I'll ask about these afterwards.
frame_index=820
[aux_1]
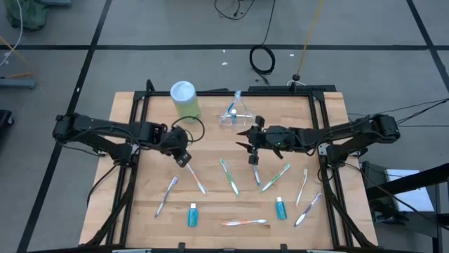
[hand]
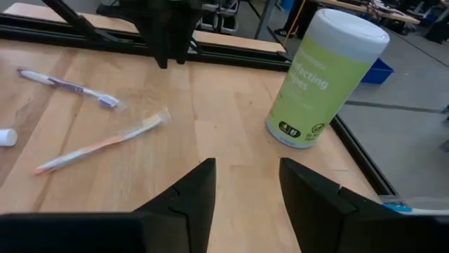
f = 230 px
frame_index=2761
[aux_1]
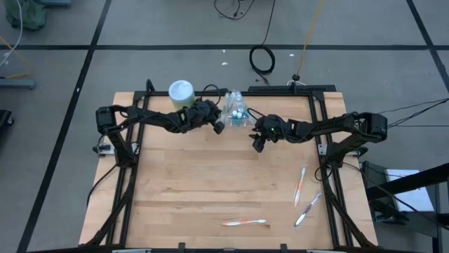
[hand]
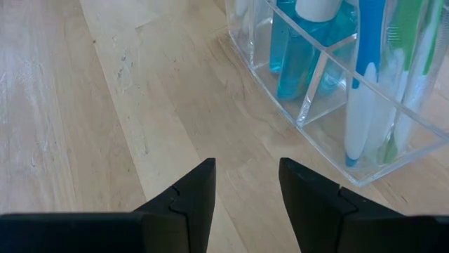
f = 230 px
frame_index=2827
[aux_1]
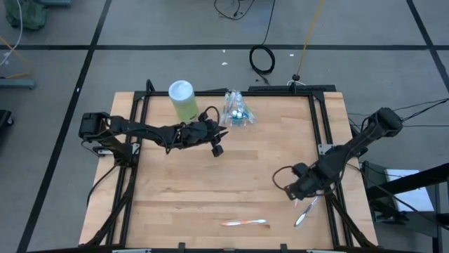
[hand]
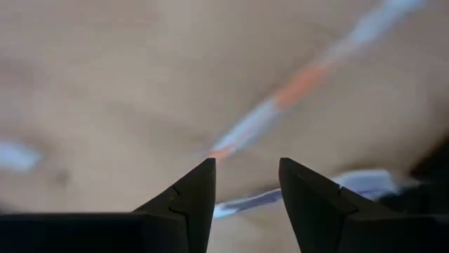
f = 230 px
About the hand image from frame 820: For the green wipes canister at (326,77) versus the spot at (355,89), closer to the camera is the green wipes canister at (326,77).
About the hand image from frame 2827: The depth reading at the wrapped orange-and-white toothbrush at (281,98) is 0.16 m.
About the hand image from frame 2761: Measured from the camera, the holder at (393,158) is 0.15 m away.
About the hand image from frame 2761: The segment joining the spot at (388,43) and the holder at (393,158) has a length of 0.08 m.
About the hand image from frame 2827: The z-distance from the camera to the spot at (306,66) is 0.15 m.
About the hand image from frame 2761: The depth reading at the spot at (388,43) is 0.11 m.
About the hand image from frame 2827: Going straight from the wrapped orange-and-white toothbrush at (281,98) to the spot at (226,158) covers 0.07 m.
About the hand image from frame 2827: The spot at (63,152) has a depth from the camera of 0.21 m.
